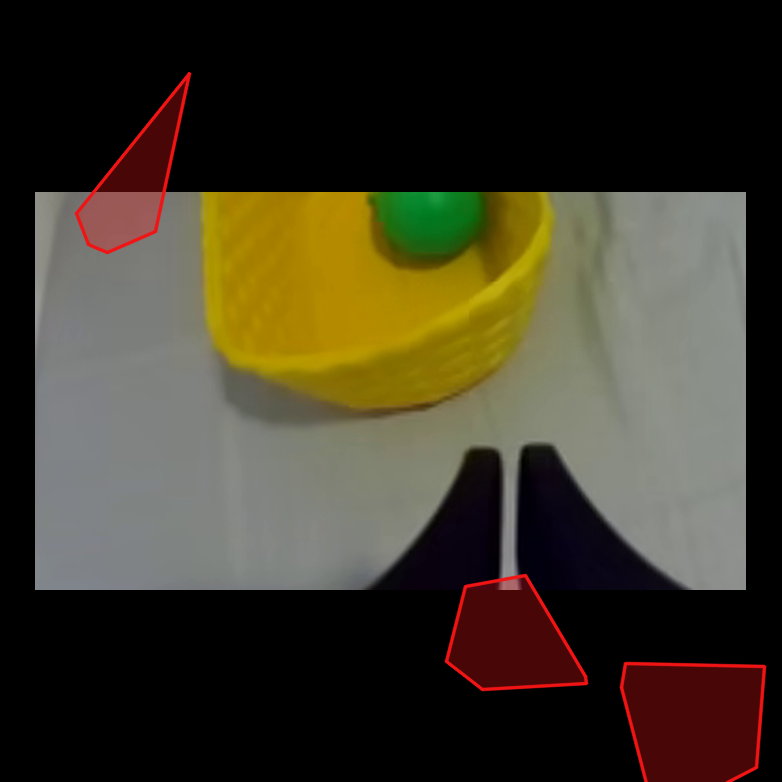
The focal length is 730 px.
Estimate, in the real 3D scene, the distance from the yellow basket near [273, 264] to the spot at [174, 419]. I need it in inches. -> Roughly 5.8 inches.
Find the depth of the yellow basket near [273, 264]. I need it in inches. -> Roughly 18.9 inches.
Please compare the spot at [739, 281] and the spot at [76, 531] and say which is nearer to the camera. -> The spot at [739, 281].
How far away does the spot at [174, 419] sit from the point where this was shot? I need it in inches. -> Roughly 21.0 inches.
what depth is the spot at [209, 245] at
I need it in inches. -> Roughly 16.6 inches.
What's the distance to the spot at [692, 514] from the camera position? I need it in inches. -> Roughly 15.3 inches.
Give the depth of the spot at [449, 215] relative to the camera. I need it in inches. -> Roughly 17.7 inches.
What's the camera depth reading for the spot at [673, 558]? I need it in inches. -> Roughly 15.1 inches.
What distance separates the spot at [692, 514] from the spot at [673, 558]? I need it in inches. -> Roughly 1.1 inches.
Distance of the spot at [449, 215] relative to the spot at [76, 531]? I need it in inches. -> Roughly 14.6 inches.
